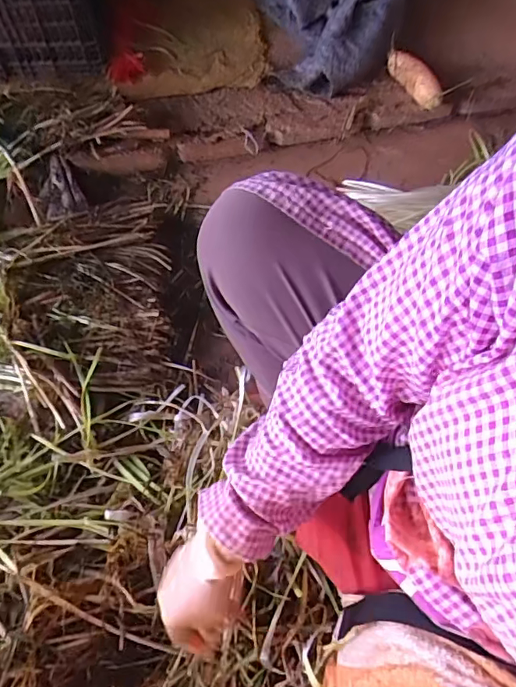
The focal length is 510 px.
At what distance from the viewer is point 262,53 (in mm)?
1255

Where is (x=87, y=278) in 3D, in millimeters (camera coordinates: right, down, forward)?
(-292, -111, 865)

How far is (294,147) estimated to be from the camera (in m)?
1.147

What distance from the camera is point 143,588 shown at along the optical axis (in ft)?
2.011

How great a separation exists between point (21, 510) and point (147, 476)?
0.173 meters

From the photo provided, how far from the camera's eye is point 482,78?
120.8 cm

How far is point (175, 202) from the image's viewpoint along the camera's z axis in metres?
1.044

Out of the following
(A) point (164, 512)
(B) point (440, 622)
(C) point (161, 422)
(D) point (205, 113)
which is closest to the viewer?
(B) point (440, 622)

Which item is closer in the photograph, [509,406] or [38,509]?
[509,406]

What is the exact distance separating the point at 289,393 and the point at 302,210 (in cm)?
17.1

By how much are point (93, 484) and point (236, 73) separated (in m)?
0.990

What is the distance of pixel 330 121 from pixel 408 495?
37.86 inches

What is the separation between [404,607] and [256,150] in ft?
3.132

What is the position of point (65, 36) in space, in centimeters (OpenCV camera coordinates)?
(-42.6, -68.2, 112.1)

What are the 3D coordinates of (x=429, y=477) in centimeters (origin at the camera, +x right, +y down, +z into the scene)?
(11.6, 9.1, 34.4)

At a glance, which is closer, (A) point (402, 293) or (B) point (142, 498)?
(A) point (402, 293)

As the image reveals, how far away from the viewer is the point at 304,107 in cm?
117.1

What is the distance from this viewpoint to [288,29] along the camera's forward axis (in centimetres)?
126.6

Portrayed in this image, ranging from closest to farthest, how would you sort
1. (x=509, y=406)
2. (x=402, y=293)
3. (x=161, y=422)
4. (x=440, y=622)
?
1. (x=509, y=406)
2. (x=402, y=293)
3. (x=440, y=622)
4. (x=161, y=422)

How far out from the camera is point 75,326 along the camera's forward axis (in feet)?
2.741

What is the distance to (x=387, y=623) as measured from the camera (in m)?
0.430

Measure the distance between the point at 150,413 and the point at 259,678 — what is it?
0.387m

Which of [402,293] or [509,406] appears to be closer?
[509,406]
